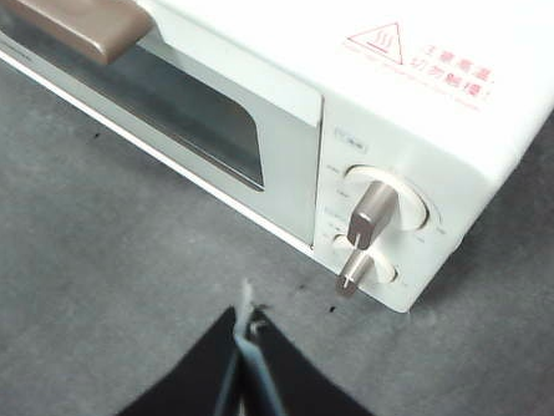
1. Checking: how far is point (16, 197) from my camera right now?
roughly 391 mm
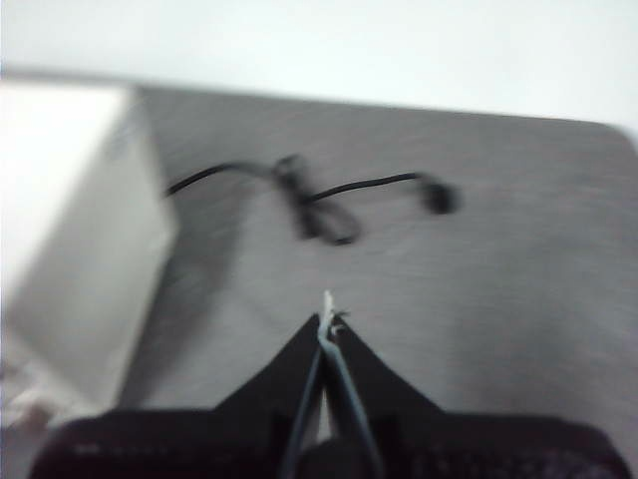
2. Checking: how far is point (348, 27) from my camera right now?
roughly 584 mm
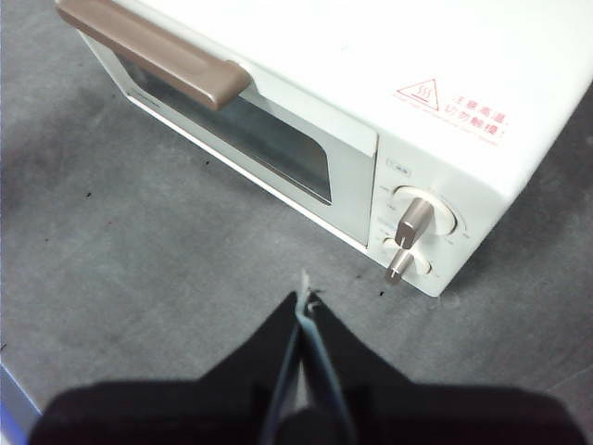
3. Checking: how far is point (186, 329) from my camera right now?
roughly 356 mm
